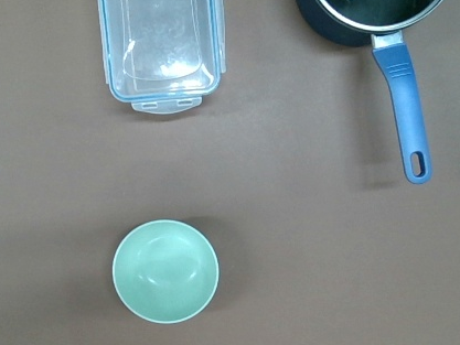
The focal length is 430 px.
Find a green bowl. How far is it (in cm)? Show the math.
Position in the image: (166, 265)
Edge pixels: (113, 271), (217, 271)
Span in the image = 217 - 113 = 104 px
Physical span ≈ 13.3 cm
Depth = focal length × physical span / span in the image = 430 × 13.3 / 104 = 55.0 cm
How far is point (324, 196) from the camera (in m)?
0.574
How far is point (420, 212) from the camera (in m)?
0.574
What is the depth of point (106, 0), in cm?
49.6
